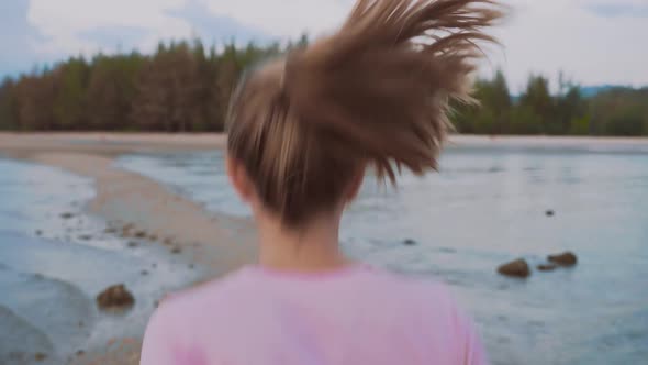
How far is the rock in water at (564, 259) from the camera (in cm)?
669.1
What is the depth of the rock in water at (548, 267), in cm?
644.7
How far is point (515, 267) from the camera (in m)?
6.12
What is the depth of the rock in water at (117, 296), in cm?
491.8
